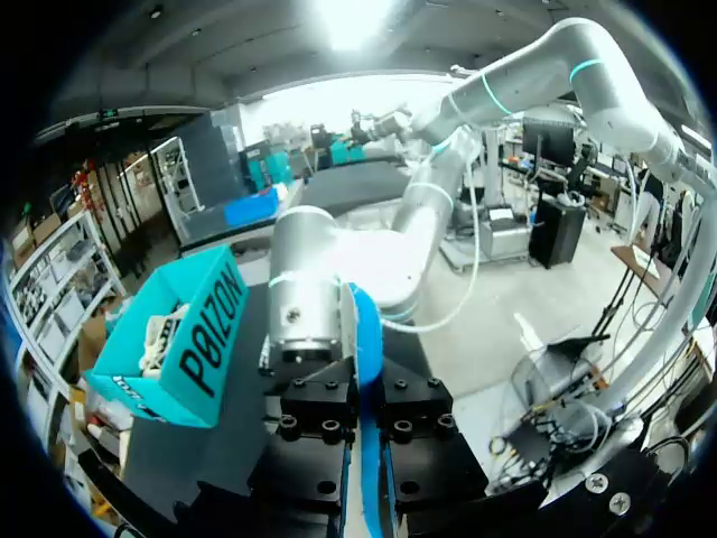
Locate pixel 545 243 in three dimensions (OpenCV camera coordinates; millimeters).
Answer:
(1526, -267, 1571)

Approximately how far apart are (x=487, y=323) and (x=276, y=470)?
1.522 meters

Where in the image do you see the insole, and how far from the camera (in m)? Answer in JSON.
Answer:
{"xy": [368, 335], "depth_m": 0.102}

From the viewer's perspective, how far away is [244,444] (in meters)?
0.274

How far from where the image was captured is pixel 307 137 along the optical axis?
4.374 meters

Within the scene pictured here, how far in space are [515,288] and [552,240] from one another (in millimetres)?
566

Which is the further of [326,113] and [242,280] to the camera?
[326,113]

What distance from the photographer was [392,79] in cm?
375.5

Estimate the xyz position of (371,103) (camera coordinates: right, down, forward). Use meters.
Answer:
(0.140, -3.656, 4.091)

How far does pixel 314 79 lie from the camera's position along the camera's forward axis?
3596mm

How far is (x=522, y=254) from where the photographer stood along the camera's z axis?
1.748 metres

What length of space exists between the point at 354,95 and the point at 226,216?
14.532 feet

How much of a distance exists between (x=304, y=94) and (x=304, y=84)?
0.834 feet

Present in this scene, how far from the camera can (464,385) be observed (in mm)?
1023

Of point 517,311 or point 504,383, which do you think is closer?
point 504,383

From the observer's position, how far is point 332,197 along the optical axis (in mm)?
1265

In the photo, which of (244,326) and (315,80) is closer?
(244,326)

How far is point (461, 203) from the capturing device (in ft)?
6.933
